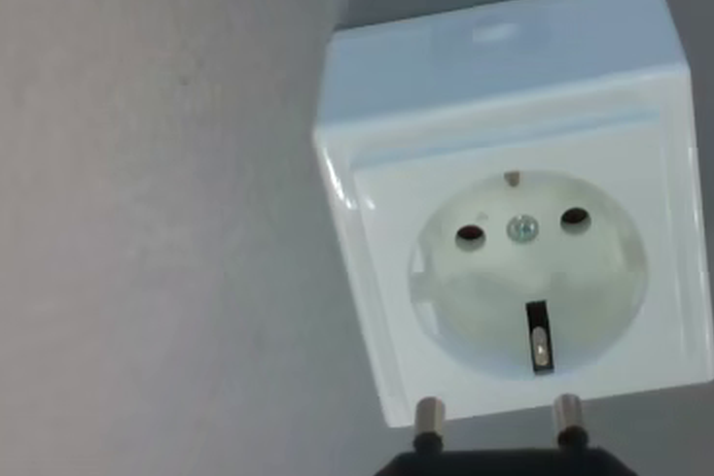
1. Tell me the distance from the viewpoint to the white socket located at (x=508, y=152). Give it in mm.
183 mm
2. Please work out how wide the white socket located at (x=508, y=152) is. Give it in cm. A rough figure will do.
6 cm
